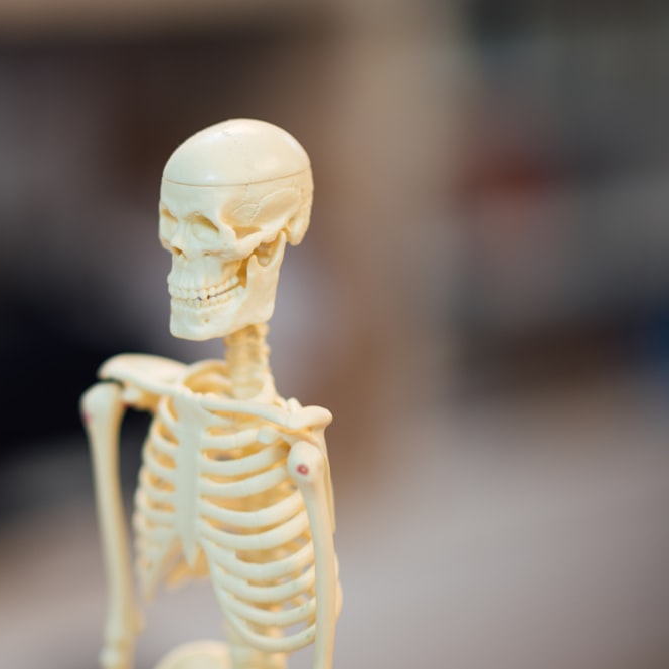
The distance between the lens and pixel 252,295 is 59.8 cm.
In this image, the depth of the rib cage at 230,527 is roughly 62.1 cm.
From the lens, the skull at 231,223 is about 58.5 cm away.
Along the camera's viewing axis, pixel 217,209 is 58.0 cm out.
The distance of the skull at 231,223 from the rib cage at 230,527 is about 10.8 cm.
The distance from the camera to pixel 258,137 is 58.5 cm.
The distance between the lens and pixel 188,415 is 62.0 cm.
